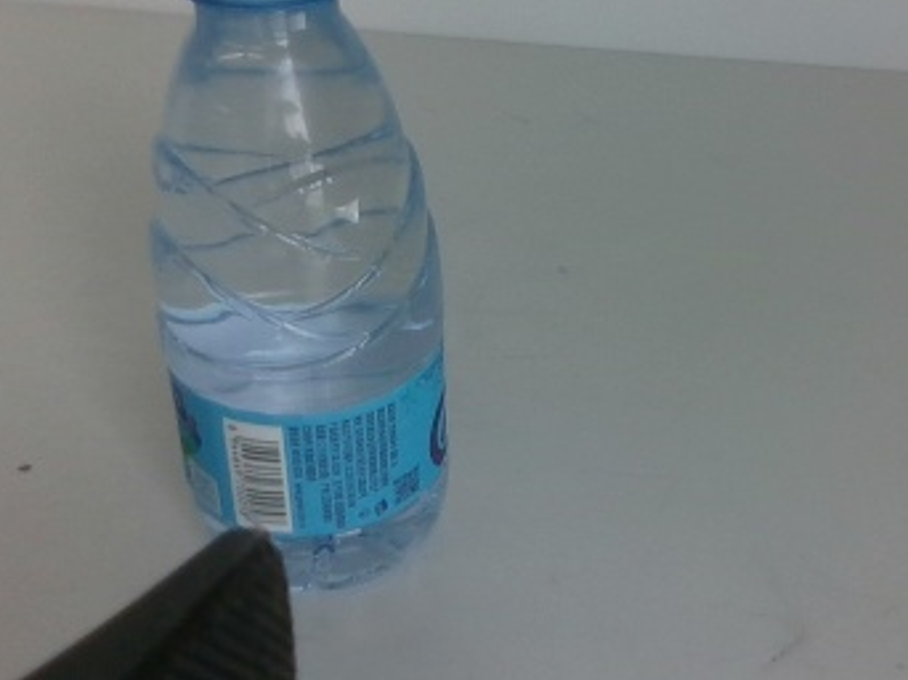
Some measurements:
How far away from the viewer does the bottle seen at (293, 240) sit? Answer in cm. Return JSON. -> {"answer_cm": 25.1}
What lateral offset separates the bottle seen at (293, 240) from the gripper's fingertips? Answer in cm. Return JSON. Positive means right. -> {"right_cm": -7.0}
